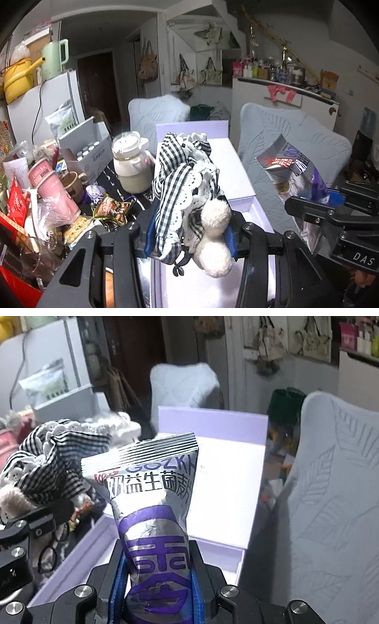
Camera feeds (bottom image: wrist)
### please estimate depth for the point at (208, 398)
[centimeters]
about 45.3 centimeters

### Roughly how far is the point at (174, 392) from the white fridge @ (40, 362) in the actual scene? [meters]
about 0.603 meters

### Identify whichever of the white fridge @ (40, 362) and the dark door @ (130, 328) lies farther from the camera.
the dark door

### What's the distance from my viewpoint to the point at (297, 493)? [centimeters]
about 46.3 centimeters

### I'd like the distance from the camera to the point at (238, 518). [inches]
about 12.4 inches

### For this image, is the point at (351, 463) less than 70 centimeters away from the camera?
yes

